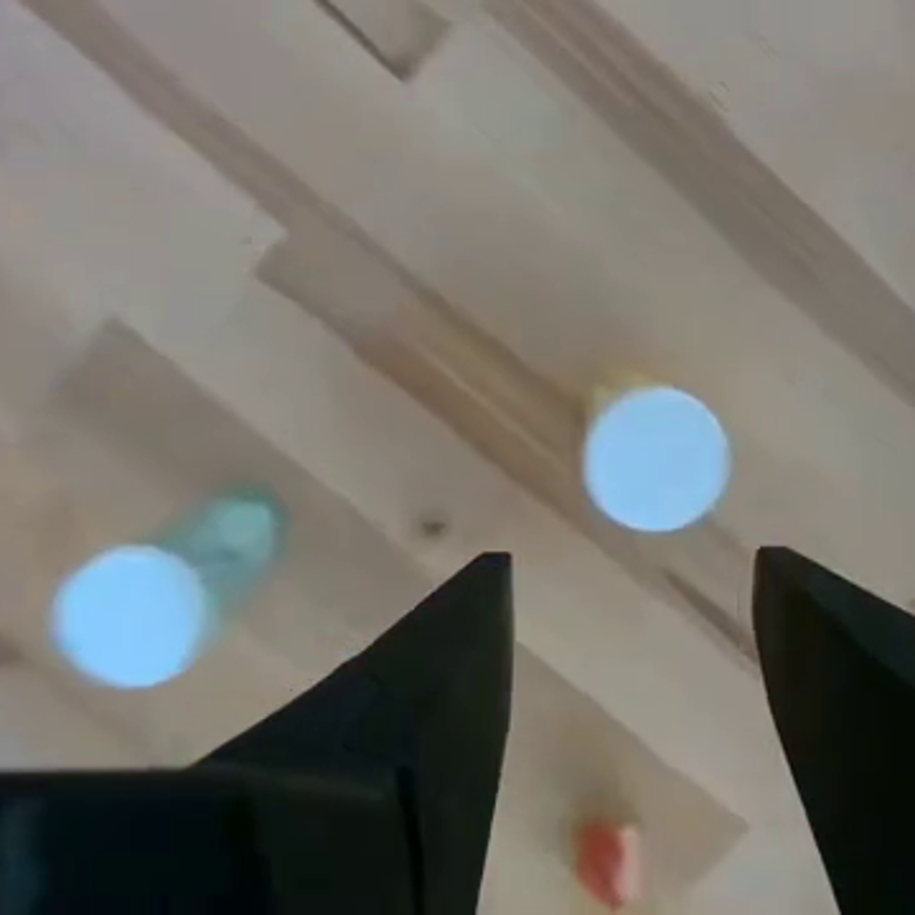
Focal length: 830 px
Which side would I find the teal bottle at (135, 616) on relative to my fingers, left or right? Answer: left
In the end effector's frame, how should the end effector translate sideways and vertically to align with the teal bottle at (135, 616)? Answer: left 9.3 centimeters, down 2.8 centimeters
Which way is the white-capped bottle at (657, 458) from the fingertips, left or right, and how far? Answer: right 0.4 centimeters
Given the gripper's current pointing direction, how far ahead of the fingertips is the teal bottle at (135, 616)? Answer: about 3.9 centimeters
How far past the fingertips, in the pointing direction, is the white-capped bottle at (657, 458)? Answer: about 4.5 centimeters
